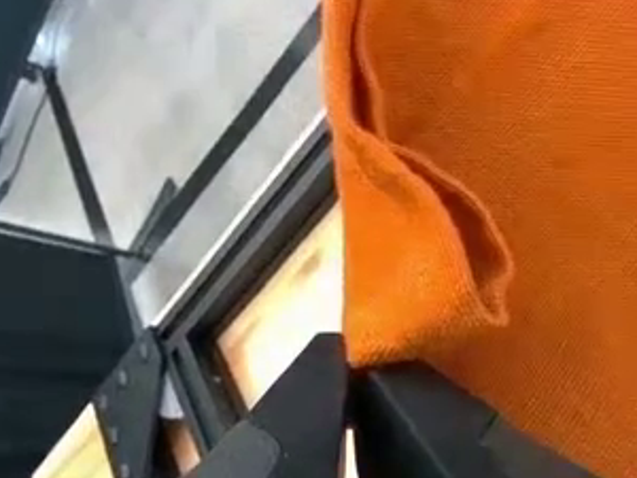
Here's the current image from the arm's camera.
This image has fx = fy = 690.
Query: How far do you reckon the spot at pixel x=306, y=394 is from the spot at pixel x=257, y=168?
A) 4.6 feet B) 6.6 feet C) 9.3 feet
Result: A) 4.6 feet
Query: How far do you reckon the spot at pixel x=20, y=1 is from the spot at pixel x=3, y=94?
A) 1.1 feet B) 0.3 feet C) 0.6 feet
Result: A) 1.1 feet
Query: How far do you reckon the spot at pixel x=56, y=166 is from the spot at pixel x=37, y=173?
A) 0.1 feet B) 0.5 feet C) 0.2 feet D) 1.0 feet
Result: B) 0.5 feet
Query: The spot at pixel x=20, y=1 — depth?
A) 7.6 feet B) 3.6 feet
Result: A) 7.6 feet
Query: camera to the spot at pixel x=64, y=470 distance pls
A) 1.3 feet B) 2.6 feet
Result: A) 1.3 feet
Query: Is it more than 4.6 feet from the camera to the spot at pixel x=37, y=173?
A) No B) Yes
Result: B) Yes
